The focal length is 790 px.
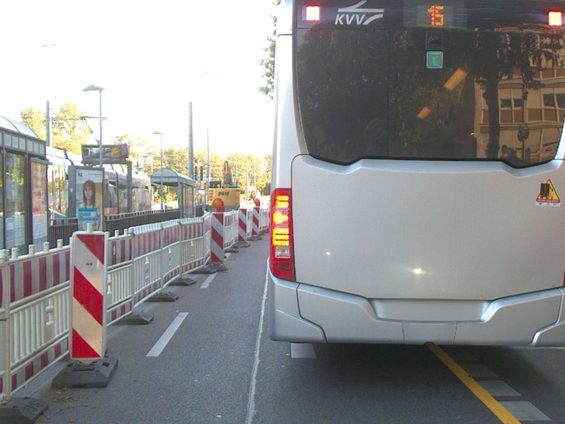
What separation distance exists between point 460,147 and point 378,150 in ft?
2.07

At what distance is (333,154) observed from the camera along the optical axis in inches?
237

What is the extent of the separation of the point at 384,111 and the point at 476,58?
80 centimetres

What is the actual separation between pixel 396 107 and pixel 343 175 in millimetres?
639

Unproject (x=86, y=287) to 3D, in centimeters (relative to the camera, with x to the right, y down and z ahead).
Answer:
(-165, 60, 690)

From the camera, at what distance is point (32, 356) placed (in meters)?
6.24

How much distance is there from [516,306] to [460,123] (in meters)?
1.40

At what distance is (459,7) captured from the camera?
6.10 m

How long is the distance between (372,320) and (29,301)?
2578mm

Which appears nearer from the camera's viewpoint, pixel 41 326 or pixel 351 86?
pixel 351 86

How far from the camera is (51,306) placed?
22.2 feet

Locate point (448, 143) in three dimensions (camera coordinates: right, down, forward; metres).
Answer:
(1.27, -0.50, 5.99)

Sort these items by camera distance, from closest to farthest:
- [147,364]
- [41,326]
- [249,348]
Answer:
[41,326] → [147,364] → [249,348]

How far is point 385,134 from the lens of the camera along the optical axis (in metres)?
6.02

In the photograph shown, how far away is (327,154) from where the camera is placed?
240 inches

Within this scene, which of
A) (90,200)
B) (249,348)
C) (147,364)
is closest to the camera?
(147,364)

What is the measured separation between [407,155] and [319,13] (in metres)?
1.27

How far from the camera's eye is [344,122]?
6.04 meters

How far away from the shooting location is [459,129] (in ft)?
19.8

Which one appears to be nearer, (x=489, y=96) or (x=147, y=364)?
(x=489, y=96)

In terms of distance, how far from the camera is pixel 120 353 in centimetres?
792

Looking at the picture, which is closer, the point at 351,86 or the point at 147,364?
the point at 351,86

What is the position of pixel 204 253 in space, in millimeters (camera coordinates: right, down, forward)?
(-1580, 805, 16510)
